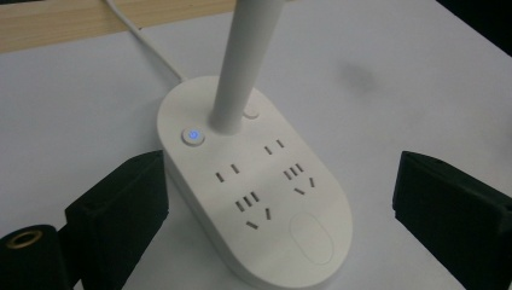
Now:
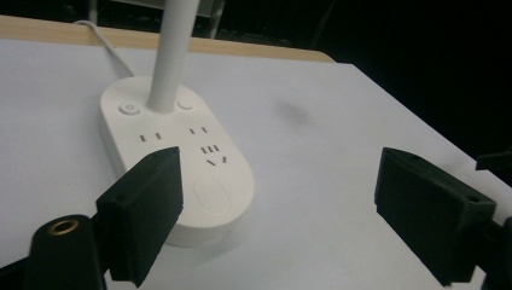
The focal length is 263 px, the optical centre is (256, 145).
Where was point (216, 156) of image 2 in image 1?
[302, 180]
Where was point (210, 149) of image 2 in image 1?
[294, 171]
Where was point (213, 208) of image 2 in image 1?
[316, 255]
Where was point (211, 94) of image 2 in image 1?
[264, 73]
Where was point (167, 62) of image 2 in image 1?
[238, 84]
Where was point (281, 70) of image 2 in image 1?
[332, 13]
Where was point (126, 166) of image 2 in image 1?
[213, 222]
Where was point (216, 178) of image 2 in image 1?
[310, 211]
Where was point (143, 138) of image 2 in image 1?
[220, 177]
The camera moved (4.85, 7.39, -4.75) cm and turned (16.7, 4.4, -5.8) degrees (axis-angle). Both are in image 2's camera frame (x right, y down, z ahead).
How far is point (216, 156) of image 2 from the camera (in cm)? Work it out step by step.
Match in image 1: (302, 180)
Lens distortion: small
With the camera's turn undone = (302, 180) rotated by (-16.7, -4.4, 5.8) degrees = (276, 267)
Parallax in y = 267 - 156 = 111 px
Pixels from centre = 267 - 145 = 122 px
Depth = (focal length × move down - pixels from centre × move ahead) / parallax = (263 × 7.39 - 122 × (-4.75)) / 111 = (1943.57 - (-579.5)) / 111 = 2523.07 / 111 = 22.7 cm
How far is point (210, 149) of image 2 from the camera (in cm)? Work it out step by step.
Match in image 1: (294, 171)
Lens distortion: small
With the camera's turn undone = (294, 171) rotated by (-16.7, -4.4, 5.8) degrees = (269, 256)
Parallax in y = 256 - 149 = 107 px
Pixels from centre = 256 - 145 = 111 px
Depth = (focal length × move down - pixels from centre × move ahead) / parallax = (263 × 7.39 - 111 × (-4.75)) / 107 = (1943.57 - (-527.25)) / 107 = 2470.82 / 107 = 23.1 cm
